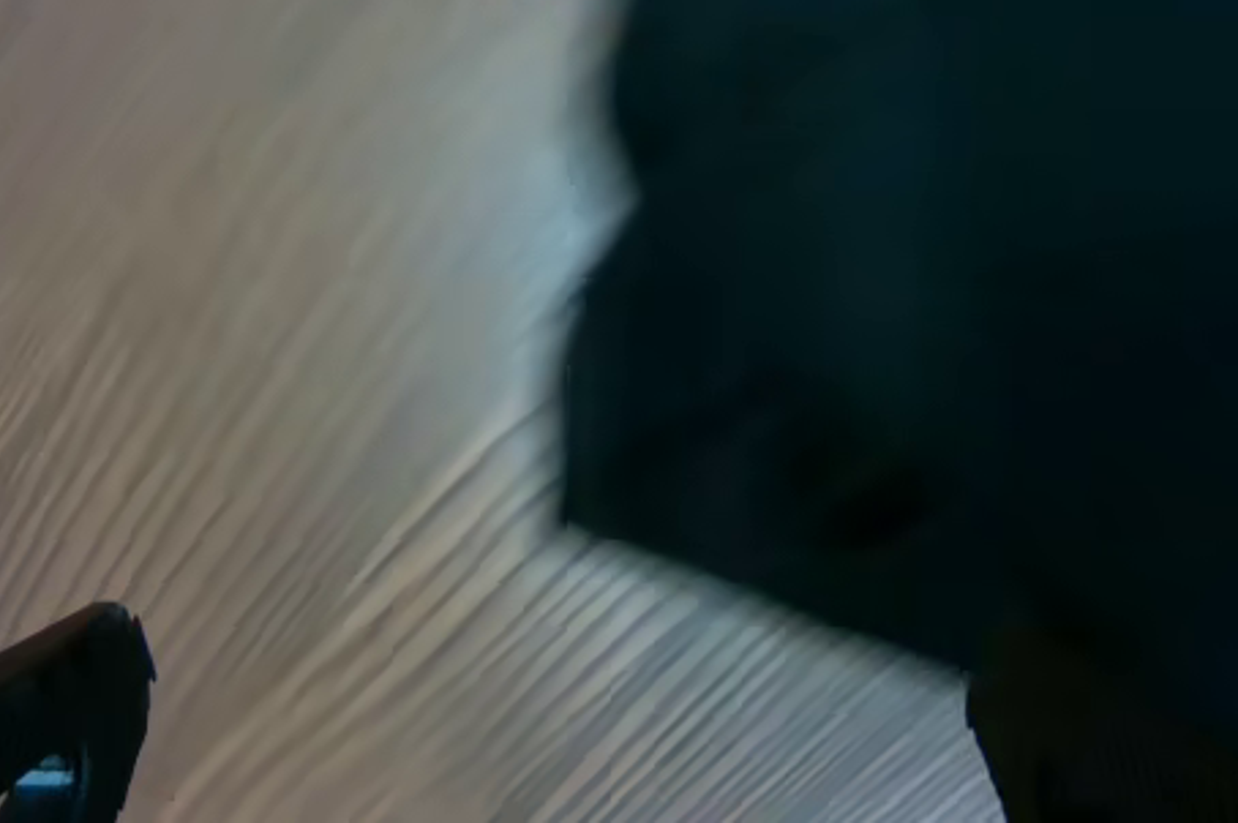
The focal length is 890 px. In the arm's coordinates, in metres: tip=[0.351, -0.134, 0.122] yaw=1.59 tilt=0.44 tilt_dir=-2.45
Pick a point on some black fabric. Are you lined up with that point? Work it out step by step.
Black fabric: pixel (1004, 197)
Where the gripper would land: (701, 440)
Error right in the image ≈ 0.058 m
Error up in the image ≈ 0.054 m
Image right, in the arm's axes = (cos(yaw), sin(yaw)) = (cos(1.59), sin(1.59)) = (-0.019, 1.000)
Image up, in the arm's axes = (-sin(yaw), cos(yaw)) = (-1.000, -0.019)
Move = error right * image right + error up * image up = 0.058 * (-0.019, 1.000) + 0.054 * (-1.000, -0.019) = (-0.055, 0.057) m
Goal = tip + move = (0.351, -0.134) + (-0.055, 0.057) = (0.296, -0.077) m
Length of the move = sqrt((-0.055)^2 + 0.057^2) = 0.079 m
Lined up (within 0.02 m)? 0.079 >= 0.02, so no
